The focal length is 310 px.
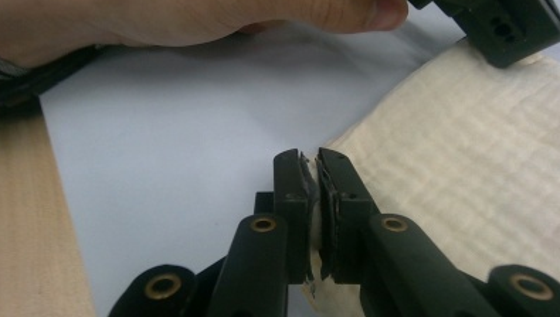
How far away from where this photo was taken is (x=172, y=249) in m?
0.11

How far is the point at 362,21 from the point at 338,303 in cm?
9.5

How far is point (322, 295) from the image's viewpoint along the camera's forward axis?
8.2 centimetres

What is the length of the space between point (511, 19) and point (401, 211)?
0.283 feet

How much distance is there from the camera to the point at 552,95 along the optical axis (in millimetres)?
105

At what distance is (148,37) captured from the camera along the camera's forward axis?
124 millimetres

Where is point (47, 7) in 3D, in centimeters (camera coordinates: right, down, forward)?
(-8.7, -5.7, 11.5)

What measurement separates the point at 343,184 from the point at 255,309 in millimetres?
41

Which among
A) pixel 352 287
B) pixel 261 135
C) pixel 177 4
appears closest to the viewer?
pixel 352 287

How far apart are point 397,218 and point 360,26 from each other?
7.6cm

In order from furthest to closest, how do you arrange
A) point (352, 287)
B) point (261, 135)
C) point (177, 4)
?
point (261, 135) → point (177, 4) → point (352, 287)

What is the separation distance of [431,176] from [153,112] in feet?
0.39

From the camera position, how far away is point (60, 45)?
0.14 m

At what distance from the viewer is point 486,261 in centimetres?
8.1

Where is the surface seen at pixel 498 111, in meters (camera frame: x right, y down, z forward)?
(0.075, -0.016, 0.105)

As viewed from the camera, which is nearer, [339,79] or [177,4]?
[177,4]

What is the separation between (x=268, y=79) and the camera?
147mm

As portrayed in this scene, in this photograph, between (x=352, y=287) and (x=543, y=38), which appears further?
(x=543, y=38)

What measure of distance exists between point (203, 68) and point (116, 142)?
0.05 metres

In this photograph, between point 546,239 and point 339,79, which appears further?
point 339,79

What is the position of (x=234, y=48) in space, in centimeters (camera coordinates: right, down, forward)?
(-2.3, -5.7, 15.9)

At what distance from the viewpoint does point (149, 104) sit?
0.15 metres

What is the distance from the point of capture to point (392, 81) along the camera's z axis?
14.2 centimetres
